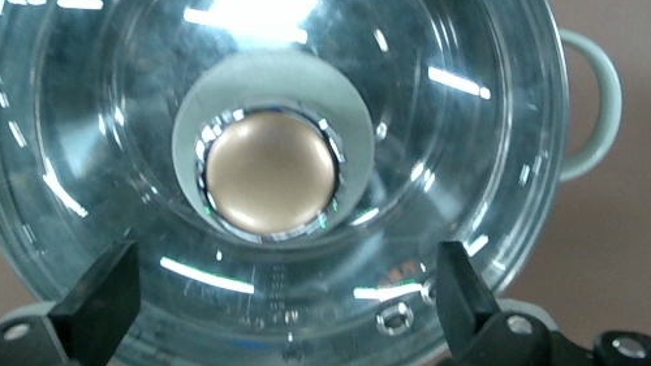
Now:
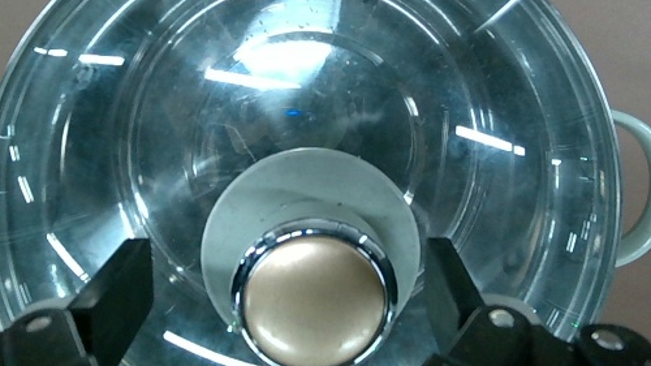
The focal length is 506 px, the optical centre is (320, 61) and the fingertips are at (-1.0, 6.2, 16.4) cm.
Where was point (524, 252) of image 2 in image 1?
[481, 181]
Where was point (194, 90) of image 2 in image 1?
[172, 29]
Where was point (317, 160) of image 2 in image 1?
[282, 60]
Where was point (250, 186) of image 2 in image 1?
[217, 84]
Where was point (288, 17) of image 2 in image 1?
out of view
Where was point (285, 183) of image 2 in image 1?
[250, 80]
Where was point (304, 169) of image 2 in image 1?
[268, 67]
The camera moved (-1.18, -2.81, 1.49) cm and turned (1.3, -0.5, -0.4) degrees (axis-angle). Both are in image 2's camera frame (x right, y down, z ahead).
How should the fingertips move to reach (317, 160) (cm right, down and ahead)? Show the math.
Match in image 1: (282, 60)
Lens distortion: small
Without the rotation = (282, 60) rotated by (-1.3, 0.5, 0.4) degrees = (286, 71)
Shift in y = 71 - 160 = -89 px
Pixels from centre = 71 - 61 = 10 px
Depth = (focal length * move down - pixels from centre * move ahead) / shift = (506 * (-2.81) - 10 * 1.49) / (-89) = (-1421.86 - 14.9) / (-89) = -1436.76 / (-89) = 16.1 cm
Right of the camera = (x - centre x) * depth / focal length = (317 - 320) * 16.1 / 506 = -0.1 cm
Down from the camera = (y - centre y) * depth / focal length = (160 - 61) * 16.1 / 506 = 3.2 cm
From the fingertips = (right, down, depth) - fingertips = (-0.1, 3.2, 16.1) - (-1.0, 6.2, 16.4) = (0.9, -3.0, -0.3) cm
Between the fingers? no
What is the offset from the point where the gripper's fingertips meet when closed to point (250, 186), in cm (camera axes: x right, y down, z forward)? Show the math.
Match in image 1: (217, 84)
Lens distortion: small
Without the rotation = (217, 84) rotated by (-1.3, 0.5, 0.4) degrees = (221, 95)
Shift in y = 95 - 186 = -91 px
Pixels from centre = 95 - 61 = 34 px
Depth = (focal length * move down - pixels from centre * move ahead) / shift = (506 * (-2.81) - 34 * 1.49) / (-91) = (-1421.86 - 50.66) / (-91) = -1472.52 / (-91) = 16.2 cm
Right of the camera = (x - centre x) * depth / focal length = (250 - 320) * 16.2 / 506 = -2.2 cm
Down from the camera = (y - centre y) * depth / focal length = (186 - 61) * 16.2 / 506 = 4.0 cm
From the fingertips = (right, down, depth) - fingertips = (-2.2, 4.0, 16.2) - (-1.0, 6.2, 16.4) = (-1.2, -2.2, -0.2) cm
Between the fingers? no
